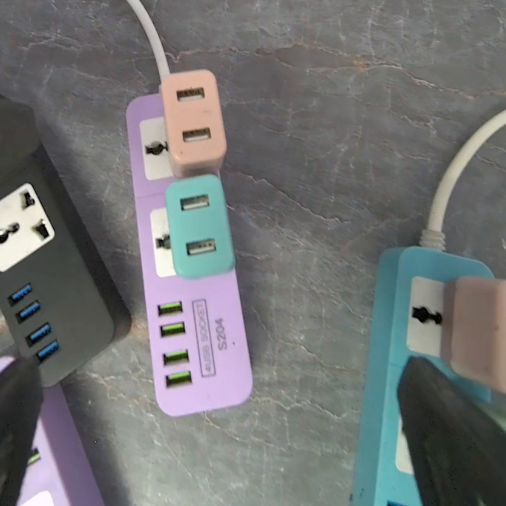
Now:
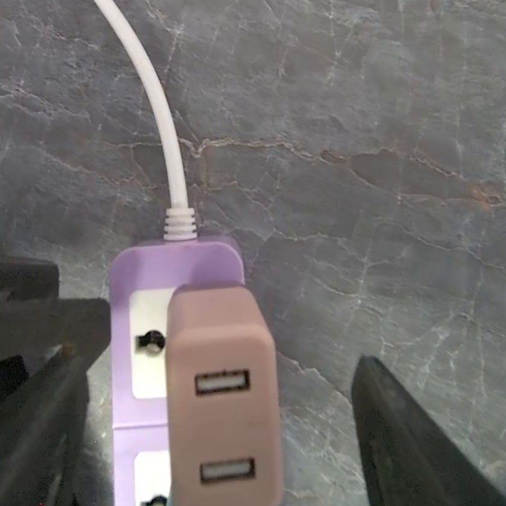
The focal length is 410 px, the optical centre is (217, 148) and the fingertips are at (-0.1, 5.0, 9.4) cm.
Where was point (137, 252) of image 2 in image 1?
[140, 100]
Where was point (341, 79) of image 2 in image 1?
[264, 6]
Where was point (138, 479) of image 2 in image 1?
[153, 225]
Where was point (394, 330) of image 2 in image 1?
[313, 149]
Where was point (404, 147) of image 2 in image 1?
[307, 41]
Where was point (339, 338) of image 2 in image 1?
[278, 158]
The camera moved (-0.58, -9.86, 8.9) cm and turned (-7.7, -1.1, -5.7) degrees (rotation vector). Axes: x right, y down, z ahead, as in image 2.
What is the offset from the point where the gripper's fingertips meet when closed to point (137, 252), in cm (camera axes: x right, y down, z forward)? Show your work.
Same point in image 1: (140, 100)
Lens distortion: small
Without the rotation = (140, 100) rotated by (7.7, 1.1, 5.7) degrees = (154, 36)
Shift in y = 36 − 252 = -216 px
Pixels from centre = 36 − 148 = -112 px
Depth = (focal length × move down − pixels from centre × move ahead) ÷ shift = (410 × (-9.86) − (-112) × 8.9) ÷ (-216) = (-4042.6 − (-996.8)) ÷ (-216) = -3045.8 ÷ (-216) = 14.1 cm
Right of the camera ≈ -2.7 cm
Down from the camera ≈ 3.4 cm
From the fingertips = (right, down, depth) − fingertips = (-2.7, 3.4, 14.1) − (-0.1, 5.0, 9.4) = (-2.6, -1.6, 4.7) cm
If I closed now, would that point be between the fingertips? no
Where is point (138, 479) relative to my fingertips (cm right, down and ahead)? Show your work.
Same point in image 1: (153, 225)
Lens distortion: small
Without the rotation = (153, 225) rotated by (7.7, 1.1, 5.7) degrees = (157, 163)
Shift in y = 163 − 479 = -316 px
Pixels from centre = 163 − 148 = 15 px
Depth = (focal length × move down − pixels from centre × move ahead) ÷ shift = (410 × (-9.86) − 15 × 8.9) ÷ (-316) = (-4042.6 − 133.5) ÷ (-316) = -4176.1 ÷ (-316) = 13.2 cm
Right of the camera ≈ -2.6 cm
Down from the camera ≈ 10.0 cm
From the fingertips = (right, down, depth) − fingertips = (-2.6, 10.0, 13.2) − (-0.1, 5.0, 9.4) = (-2.5, 5.0, 3.8) cm
If I closed now, would that point be between the fingertips? no
